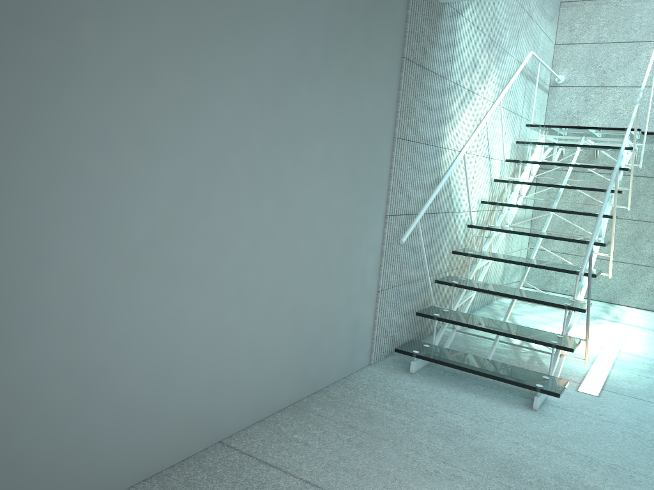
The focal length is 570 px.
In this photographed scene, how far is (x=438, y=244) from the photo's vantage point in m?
3.62

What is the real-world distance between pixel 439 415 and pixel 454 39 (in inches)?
85.5

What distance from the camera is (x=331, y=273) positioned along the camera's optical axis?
8.44 ft

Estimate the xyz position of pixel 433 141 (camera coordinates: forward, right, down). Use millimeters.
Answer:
(3329, 629, -495)

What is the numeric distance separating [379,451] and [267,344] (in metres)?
0.58

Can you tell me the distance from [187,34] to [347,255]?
1.33 m

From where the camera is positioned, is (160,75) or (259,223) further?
(259,223)

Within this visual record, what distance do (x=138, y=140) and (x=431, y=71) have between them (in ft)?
6.68

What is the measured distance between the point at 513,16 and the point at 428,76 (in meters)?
1.63

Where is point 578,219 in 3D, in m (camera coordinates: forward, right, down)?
(5.47, 2.44, -0.05)

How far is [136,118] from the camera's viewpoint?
1574mm

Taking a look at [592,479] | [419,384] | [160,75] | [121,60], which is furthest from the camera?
[419,384]

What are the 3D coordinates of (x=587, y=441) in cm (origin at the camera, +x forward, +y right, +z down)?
(235, 108, 90)

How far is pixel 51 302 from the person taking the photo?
4.70 feet

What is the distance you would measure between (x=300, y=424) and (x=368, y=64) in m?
1.60

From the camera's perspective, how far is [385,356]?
10.4 ft

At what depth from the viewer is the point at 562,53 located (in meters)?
5.50

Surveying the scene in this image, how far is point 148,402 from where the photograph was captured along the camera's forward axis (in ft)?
5.75

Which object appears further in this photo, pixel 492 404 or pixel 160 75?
pixel 492 404

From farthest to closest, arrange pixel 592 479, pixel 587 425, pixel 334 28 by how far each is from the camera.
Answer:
1. pixel 587 425
2. pixel 334 28
3. pixel 592 479

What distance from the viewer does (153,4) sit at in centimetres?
157

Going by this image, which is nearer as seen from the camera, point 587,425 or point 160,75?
point 160,75

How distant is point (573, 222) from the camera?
5500 millimetres
